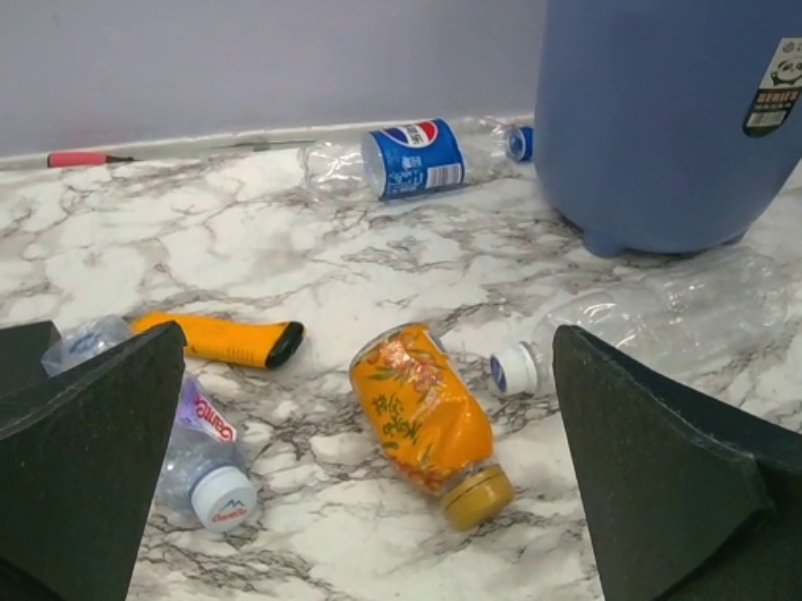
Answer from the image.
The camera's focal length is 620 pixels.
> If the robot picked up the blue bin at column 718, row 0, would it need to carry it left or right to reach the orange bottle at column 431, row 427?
left
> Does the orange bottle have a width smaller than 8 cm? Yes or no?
yes
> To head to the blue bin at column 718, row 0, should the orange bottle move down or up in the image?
up
